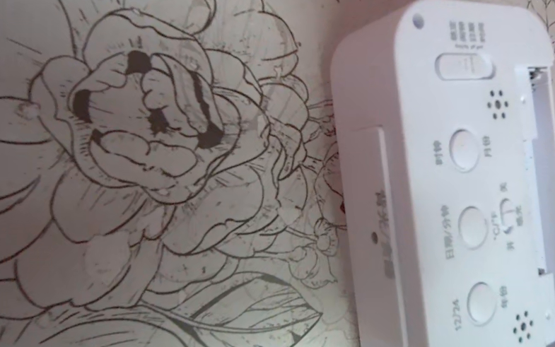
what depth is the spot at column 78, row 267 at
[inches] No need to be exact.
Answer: It's roughly 6 in from the lens.
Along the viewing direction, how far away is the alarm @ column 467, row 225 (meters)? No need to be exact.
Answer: Somewhere near 0.14 m.
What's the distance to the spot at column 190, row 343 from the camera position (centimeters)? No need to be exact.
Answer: About 16 cm from the camera.
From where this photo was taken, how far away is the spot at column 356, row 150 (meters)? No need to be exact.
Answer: 0.16 m from the camera.
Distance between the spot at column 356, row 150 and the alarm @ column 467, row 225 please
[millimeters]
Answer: roughly 43 mm
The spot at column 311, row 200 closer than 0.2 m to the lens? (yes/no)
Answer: Yes
